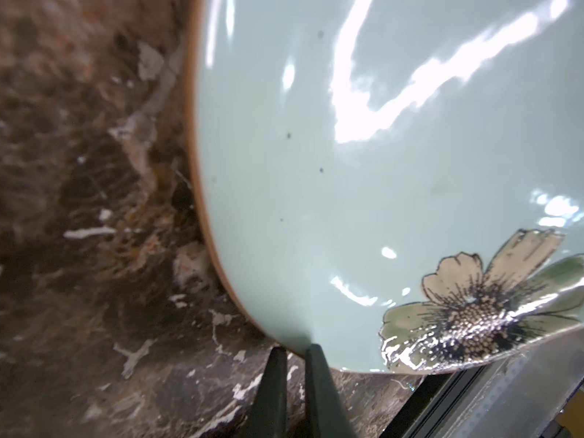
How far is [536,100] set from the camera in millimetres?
64

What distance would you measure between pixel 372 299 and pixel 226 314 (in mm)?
56

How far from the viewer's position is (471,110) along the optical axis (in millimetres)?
63

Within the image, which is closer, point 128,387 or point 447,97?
point 447,97

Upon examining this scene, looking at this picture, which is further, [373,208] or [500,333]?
[500,333]

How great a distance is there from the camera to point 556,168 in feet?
0.249

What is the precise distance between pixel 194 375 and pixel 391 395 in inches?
5.40

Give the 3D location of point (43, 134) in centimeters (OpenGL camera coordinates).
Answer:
(-5.4, 1.7, -5.4)

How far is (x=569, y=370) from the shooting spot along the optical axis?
367mm

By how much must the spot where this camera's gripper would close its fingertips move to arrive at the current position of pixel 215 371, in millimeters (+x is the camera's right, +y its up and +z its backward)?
(-30, -5, -2)

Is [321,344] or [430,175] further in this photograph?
[321,344]

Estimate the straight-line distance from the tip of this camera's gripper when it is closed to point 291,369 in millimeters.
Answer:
24

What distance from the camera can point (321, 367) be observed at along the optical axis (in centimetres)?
7.8

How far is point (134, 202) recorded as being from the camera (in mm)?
66

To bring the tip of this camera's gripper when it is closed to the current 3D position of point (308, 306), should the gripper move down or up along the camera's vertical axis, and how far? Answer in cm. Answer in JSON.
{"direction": "up", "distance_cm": 2.1}

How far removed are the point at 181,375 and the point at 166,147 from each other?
0.076 meters

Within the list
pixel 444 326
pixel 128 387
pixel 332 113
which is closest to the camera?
pixel 332 113

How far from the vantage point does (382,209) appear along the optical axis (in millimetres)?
73

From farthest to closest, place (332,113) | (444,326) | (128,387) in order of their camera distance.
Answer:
(444,326), (128,387), (332,113)

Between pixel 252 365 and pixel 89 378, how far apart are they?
54 mm

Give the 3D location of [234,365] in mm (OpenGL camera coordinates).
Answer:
(-23, -55, -99)

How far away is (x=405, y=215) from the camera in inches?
3.02

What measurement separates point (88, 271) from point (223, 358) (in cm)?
5.4

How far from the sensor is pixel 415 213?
77 millimetres

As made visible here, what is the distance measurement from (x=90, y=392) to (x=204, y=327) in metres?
0.037

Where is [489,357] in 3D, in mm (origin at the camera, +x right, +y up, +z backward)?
(100, -65, -122)

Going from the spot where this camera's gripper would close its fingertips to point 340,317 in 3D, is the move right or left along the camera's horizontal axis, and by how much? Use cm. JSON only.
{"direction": "right", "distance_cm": 1.8}
